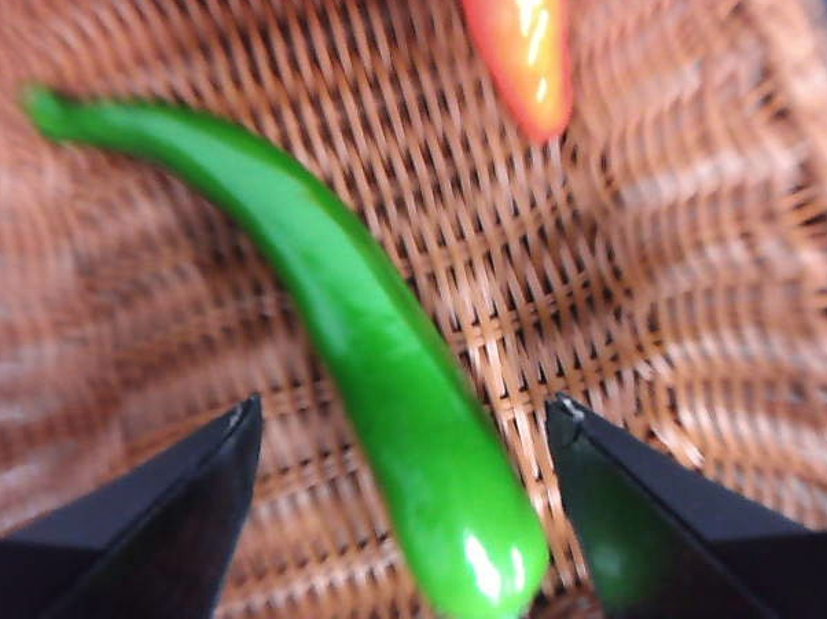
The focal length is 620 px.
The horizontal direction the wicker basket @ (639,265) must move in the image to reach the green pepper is left.
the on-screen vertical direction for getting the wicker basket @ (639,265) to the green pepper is down
